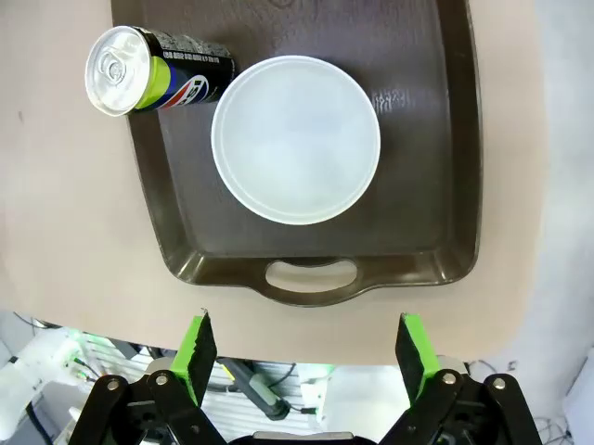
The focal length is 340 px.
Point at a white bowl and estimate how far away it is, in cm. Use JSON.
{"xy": [295, 134], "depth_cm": 25.8}
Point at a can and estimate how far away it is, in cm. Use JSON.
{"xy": [141, 69], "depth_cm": 14.7}
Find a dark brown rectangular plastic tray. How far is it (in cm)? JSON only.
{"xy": [409, 234], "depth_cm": 27.5}
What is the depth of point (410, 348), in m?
0.11
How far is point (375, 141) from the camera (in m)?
0.20
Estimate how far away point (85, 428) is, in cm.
6.5
